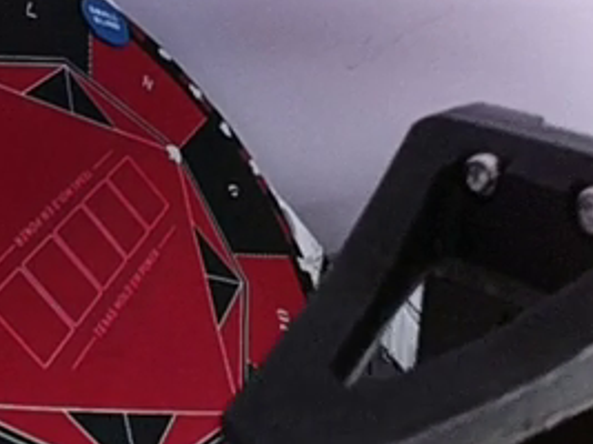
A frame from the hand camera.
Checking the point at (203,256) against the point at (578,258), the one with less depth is the point at (578,258).
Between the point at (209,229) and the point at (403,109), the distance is 8.9 inches.
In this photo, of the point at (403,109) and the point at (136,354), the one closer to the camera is the point at (136,354).
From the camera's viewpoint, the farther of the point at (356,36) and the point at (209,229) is the point at (356,36).
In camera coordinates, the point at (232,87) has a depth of 27.0 inches.
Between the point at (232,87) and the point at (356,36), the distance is 4.9 inches.
